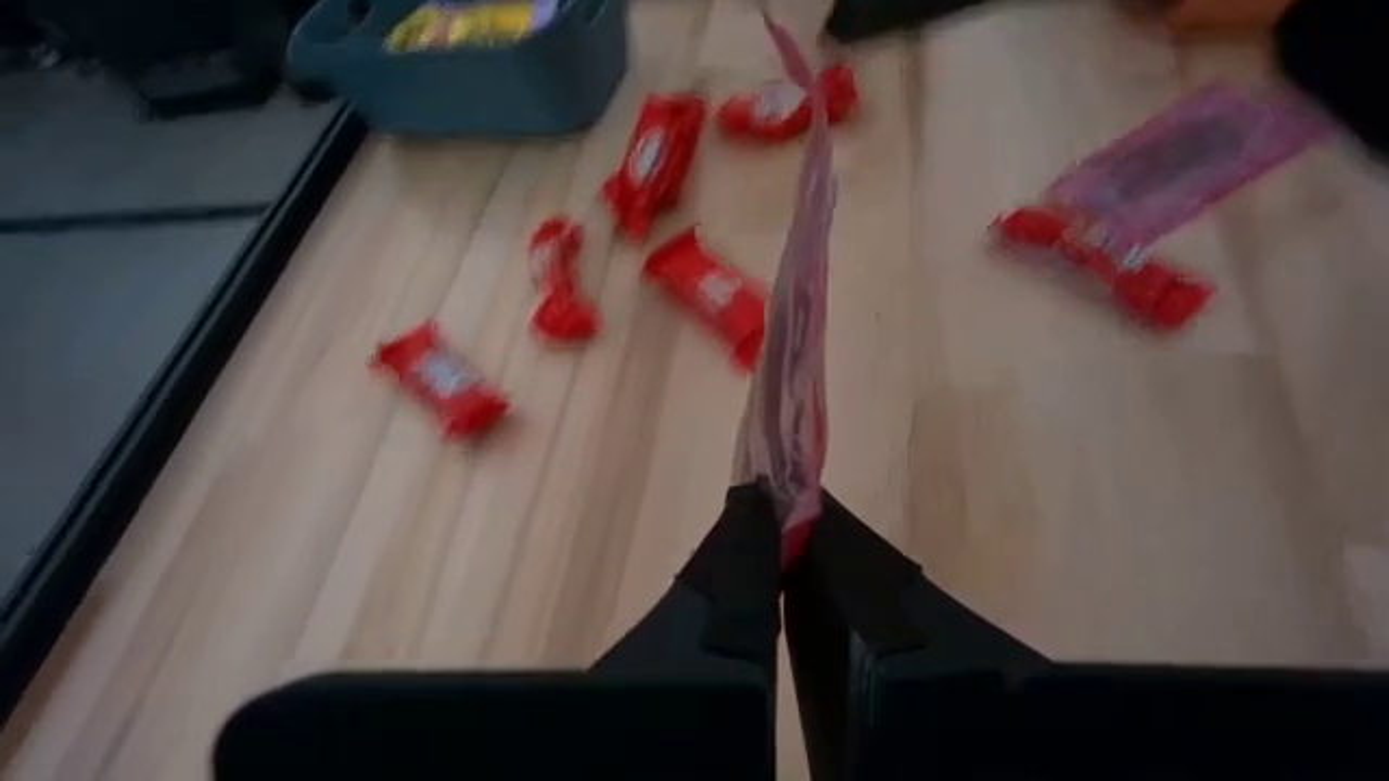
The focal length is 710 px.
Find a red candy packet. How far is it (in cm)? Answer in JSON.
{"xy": [426, 365], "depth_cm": 35.0}
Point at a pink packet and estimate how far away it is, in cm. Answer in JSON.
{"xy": [1144, 185], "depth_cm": 33.3}
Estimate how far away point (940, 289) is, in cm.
32.9
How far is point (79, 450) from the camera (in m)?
1.623
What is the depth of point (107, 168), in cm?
235.5
